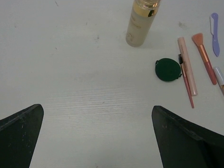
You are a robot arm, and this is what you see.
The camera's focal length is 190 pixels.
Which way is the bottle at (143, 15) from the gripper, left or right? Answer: right
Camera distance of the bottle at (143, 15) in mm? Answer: 298
